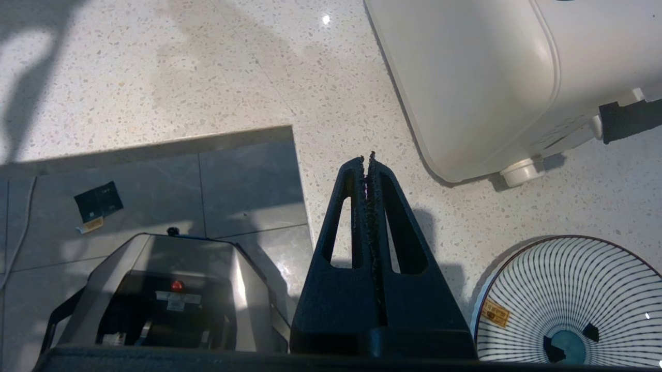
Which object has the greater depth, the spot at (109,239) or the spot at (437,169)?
spot at (109,239)
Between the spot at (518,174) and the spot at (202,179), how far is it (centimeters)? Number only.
104.2
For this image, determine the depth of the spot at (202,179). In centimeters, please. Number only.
111.6
